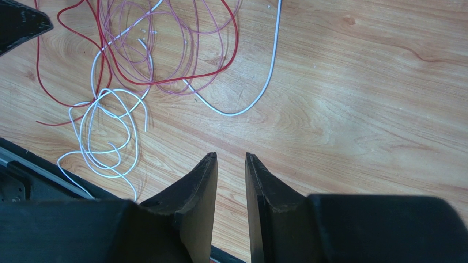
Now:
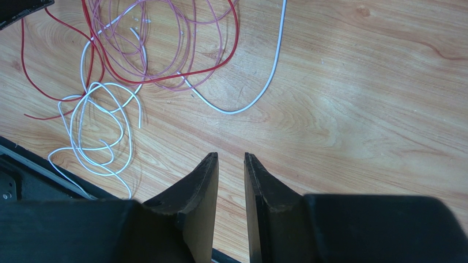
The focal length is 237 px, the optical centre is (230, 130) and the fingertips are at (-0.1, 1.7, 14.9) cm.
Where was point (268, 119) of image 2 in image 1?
[266, 120]
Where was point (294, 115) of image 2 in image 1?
[290, 115]
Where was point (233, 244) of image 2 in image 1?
[235, 243]
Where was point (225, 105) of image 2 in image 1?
[225, 107]
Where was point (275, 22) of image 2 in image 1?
[270, 31]
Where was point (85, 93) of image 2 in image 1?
[94, 99]
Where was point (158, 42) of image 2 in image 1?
[164, 51]
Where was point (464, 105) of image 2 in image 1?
[443, 103]
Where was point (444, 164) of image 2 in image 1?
[430, 158]
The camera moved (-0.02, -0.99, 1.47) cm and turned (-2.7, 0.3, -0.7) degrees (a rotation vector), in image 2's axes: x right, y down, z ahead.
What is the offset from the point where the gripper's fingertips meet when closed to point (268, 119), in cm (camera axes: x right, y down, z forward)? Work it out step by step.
Match in image 1: (266, 120)
Lens distortion: small
With the camera's turn undone = (266, 120) rotated by (2.7, -0.3, 0.7) degrees = (265, 109)
Disparity in y = 109 − 119 = -10 px
Pixels from centre = 109 − 130 = -21 px
Depth = (focal length × move down − pixels from centre × move ahead) ÷ disparity = (237 × (-0.99) − (-21) × 1.47) ÷ (-10) = (-234.63 − (-30.87)) ÷ (-10) = -203.76 ÷ (-10) = 20.4 cm
Right of the camera = (x − centre x) × depth ÷ focal length = (268 − 230) × 20.4 ÷ 237 = 3.3 cm
Down from the camera = (y − centre y) × depth ÷ focal length = (119 − 130) × 20.4 ÷ 237 = -0.9 cm
From the fingertips = (right, down, depth) − fingertips = (3.3, -0.9, 20.4) − (-0.1, 1.7, 14.9) = (3.4, -2.6, 5.5) cm
Would the fingertips close on that exact spot? no
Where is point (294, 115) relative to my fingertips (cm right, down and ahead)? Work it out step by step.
Match in image 1: (290, 115)
Lens distortion: small
With the camera's turn undone = (290, 115) rotated by (2.7, -0.3, 0.7) degrees = (289, 105)
Disparity in y = 105 − 115 = -10 px
Pixels from centre = 105 − 130 = -25 px
Depth = (focal length × move down − pixels from centre × move ahead) ÷ disparity = (237 × (-0.99) − (-25) × 1.47) ÷ (-10) = (-234.63 − (-36.75)) ÷ (-10) = -197.88 ÷ (-10) = 19.8 cm
Right of the camera = (x − centre x) × depth ÷ focal length = (294 − 230) × 19.8 ÷ 237 = 5.3 cm
Down from the camera = (y − centre y) × depth ÷ focal length = (115 − 130) × 19.8 ÷ 237 = -1.3 cm
From the fingertips = (right, down, depth) − fingertips = (5.3, -1.3, 19.8) − (-0.1, 1.7, 14.9) = (5.4, -3.0, 4.9) cm
Would the fingertips close on that exact spot? no
